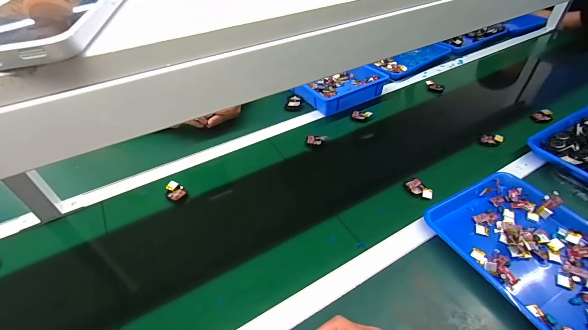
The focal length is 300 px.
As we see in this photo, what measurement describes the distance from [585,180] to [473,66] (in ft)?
4.623

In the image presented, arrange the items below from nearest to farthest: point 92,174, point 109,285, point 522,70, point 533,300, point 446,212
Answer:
1. point 533,300
2. point 446,212
3. point 92,174
4. point 109,285
5. point 522,70

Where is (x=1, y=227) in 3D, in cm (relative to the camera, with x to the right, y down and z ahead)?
(-57.5, 12.2, 58.4)

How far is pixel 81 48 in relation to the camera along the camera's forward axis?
0.162 m

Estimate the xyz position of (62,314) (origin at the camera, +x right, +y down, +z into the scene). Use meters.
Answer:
(-0.552, 0.357, 0.707)

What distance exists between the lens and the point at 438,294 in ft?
1.550

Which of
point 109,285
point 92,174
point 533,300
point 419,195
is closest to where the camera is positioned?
point 533,300

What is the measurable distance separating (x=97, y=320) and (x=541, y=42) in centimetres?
193.9

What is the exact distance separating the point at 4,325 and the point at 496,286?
0.955 meters

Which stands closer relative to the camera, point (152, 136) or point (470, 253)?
point (470, 253)

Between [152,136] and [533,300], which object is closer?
[533,300]

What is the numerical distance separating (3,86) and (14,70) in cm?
1.1

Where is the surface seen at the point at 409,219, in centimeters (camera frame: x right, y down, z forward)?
(23.3, 11.0, 59.9)

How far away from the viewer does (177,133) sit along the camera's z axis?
2.586 ft

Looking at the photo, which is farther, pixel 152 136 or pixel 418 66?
pixel 418 66

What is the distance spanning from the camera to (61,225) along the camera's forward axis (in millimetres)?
630

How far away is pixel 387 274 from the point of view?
493mm

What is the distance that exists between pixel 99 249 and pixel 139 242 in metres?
0.112

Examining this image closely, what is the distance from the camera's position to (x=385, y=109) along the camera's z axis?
2.906ft

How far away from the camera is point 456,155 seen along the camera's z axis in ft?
2.608

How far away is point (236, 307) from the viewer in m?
0.466

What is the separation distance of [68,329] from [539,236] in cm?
102.8

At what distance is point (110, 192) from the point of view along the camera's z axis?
677 mm
